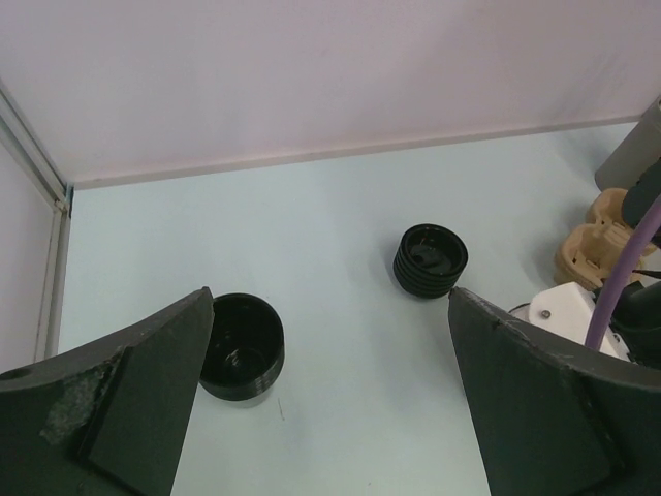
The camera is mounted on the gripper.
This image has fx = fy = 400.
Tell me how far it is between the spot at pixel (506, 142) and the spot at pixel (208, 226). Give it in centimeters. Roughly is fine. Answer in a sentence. The distance of the spot at pixel (506, 142) from the spot at pixel (208, 226) is about 57 centimeters.
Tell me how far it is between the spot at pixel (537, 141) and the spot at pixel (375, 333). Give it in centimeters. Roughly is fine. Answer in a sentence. The distance of the spot at pixel (537, 141) from the spot at pixel (375, 333) is about 54 centimeters.
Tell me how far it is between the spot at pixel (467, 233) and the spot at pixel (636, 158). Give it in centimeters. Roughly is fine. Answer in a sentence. The distance of the spot at pixel (467, 233) from the spot at pixel (636, 158) is about 31 centimeters.
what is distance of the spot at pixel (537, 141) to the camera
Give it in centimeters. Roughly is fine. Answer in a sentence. From where the picture was taken, the spot at pixel (537, 141) is about 78 centimeters away.
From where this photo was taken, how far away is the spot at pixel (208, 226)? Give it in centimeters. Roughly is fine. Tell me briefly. The spot at pixel (208, 226) sits 59 centimeters from the camera.
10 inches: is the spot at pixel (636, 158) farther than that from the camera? Yes.
